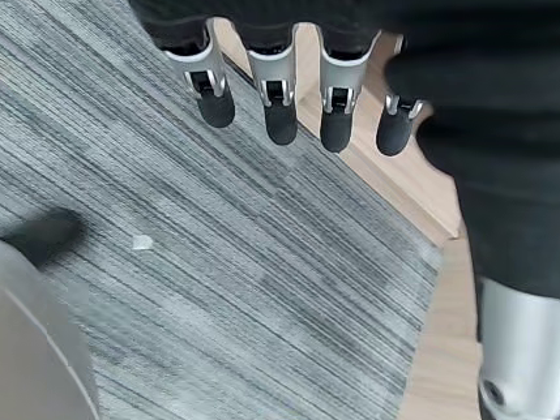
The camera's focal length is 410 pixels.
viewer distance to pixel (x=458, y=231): 70 centimeters
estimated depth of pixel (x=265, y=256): 63 centimeters
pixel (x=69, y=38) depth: 58 centimeters
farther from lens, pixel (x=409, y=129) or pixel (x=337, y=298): Pixel (x=337, y=298)
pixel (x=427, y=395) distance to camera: 58 centimeters
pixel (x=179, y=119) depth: 62 centimeters
